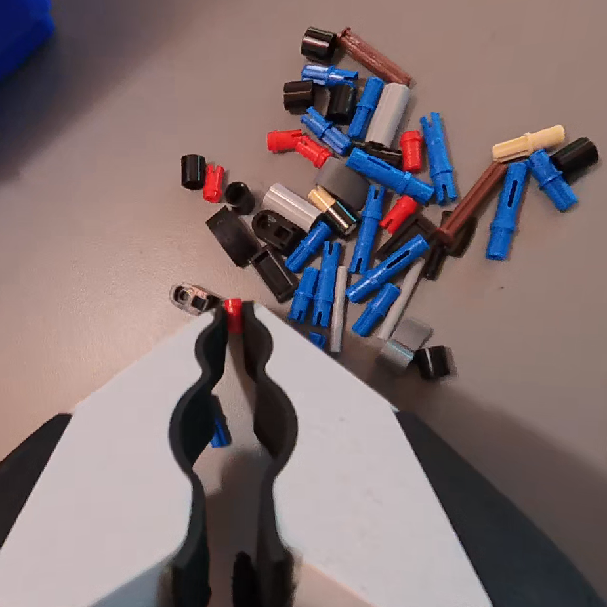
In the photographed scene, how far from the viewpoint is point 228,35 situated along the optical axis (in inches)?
6.71

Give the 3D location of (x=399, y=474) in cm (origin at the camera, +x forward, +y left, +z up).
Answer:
(8.2, -1.4, -2.7)

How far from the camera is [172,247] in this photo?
0.534 ft

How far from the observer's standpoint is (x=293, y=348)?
113 mm

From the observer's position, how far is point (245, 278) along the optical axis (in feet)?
0.518

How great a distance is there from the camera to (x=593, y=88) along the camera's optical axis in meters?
0.153

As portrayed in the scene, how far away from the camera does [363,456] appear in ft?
0.280

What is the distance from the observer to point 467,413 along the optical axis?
0.144 meters

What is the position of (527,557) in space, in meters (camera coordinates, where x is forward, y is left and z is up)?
(0.071, -0.029, -0.034)

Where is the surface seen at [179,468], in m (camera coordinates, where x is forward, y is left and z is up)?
(0.079, 0.020, -0.027)

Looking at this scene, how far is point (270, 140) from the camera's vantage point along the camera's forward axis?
0.519 feet

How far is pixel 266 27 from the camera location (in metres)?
0.169
